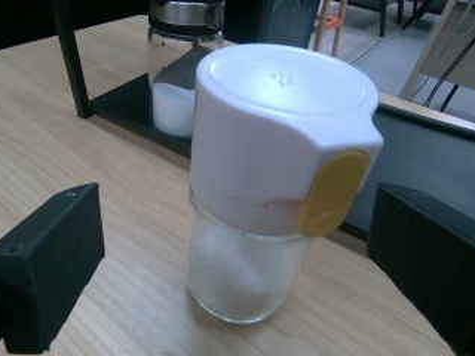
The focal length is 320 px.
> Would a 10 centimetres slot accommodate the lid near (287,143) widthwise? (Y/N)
Y
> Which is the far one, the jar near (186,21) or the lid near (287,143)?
jar
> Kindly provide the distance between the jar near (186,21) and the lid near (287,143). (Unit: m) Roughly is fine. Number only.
0.17
